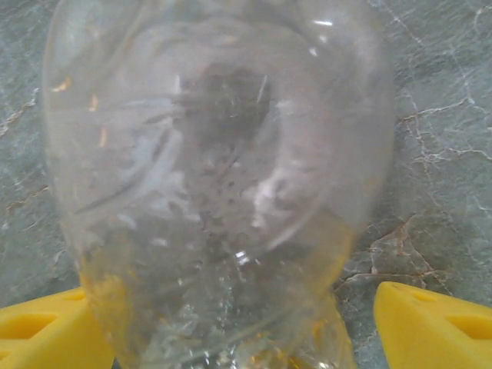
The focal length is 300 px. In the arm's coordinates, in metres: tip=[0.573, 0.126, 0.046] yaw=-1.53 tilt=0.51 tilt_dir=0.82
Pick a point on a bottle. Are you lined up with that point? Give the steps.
Bottle: pixel (219, 130)
Where the gripper would land: (250, 295)
Error right in the image ≈ -0.010 m
Error up in the image ≈ 0.050 m
Image right, in the arm's axes = (cos(yaw), sin(yaw)) = (cos(-1.53), sin(-1.53)) = (0.041, -0.999)
Image up, in the arm's axes = (-sin(yaw), cos(yaw)) = (0.999, 0.041)
Move = error right * image right + error up * image up = -0.010 * (0.041, -0.999) + 0.050 * (0.999, 0.041) = (0.050, 0.012) m
Target = tip + move = (0.573, 0.126) + (0.050, 0.012) = (0.623, 0.138) m
Distance to move = sqrt(0.050^2 + 0.012^2) = 0.051 m
Lined up (within 0.02 m)? 0.051 >= 0.02, so no
